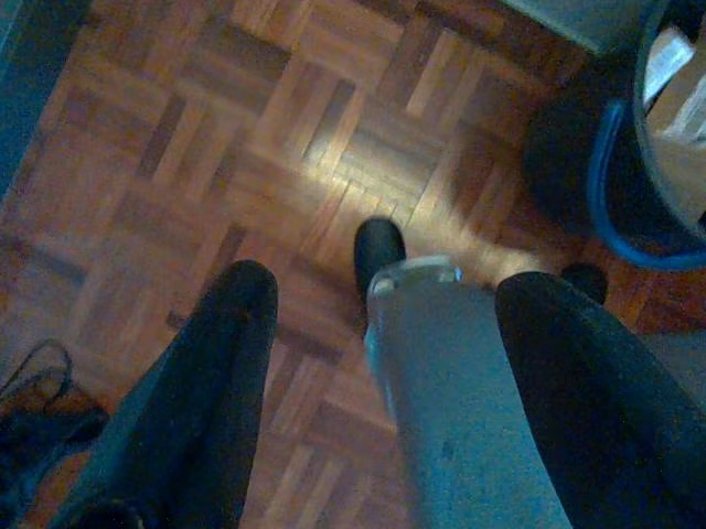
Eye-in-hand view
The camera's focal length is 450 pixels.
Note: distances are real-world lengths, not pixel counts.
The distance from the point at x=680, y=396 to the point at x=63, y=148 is 28 in.
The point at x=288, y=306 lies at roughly 25 in from the camera.
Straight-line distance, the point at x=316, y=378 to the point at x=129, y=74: 19 in.
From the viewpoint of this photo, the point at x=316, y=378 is 25 in away.
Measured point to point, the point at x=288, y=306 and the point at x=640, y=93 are 18 in apart.
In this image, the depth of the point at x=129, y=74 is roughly 23 in.
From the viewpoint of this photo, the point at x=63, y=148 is 23 in away.
